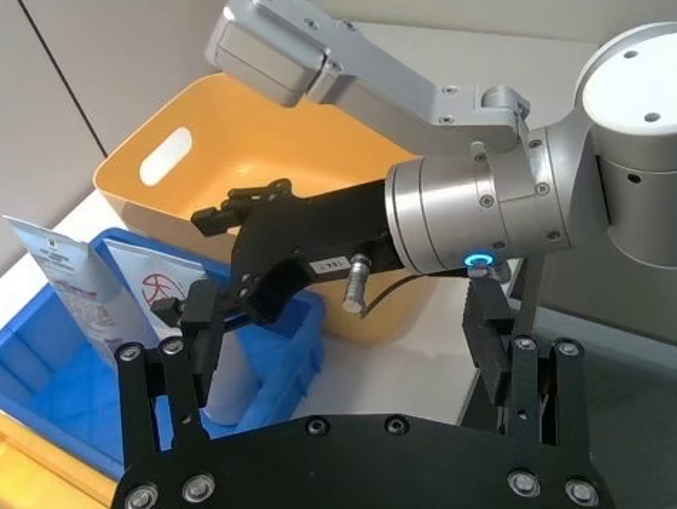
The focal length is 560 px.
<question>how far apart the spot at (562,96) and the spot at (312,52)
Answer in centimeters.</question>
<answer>Roughly 56.1 cm</answer>
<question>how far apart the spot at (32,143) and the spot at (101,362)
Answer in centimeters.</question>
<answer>Roughly 24.8 cm</answer>
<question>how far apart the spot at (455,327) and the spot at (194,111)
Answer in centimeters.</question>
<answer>Roughly 34.2 cm</answer>
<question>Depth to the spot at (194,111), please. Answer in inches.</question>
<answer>Roughly 22.8 in</answer>
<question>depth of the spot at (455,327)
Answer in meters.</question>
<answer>Roughly 0.485 m</answer>
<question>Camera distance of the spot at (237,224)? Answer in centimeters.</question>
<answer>Roughly 32.6 cm</answer>
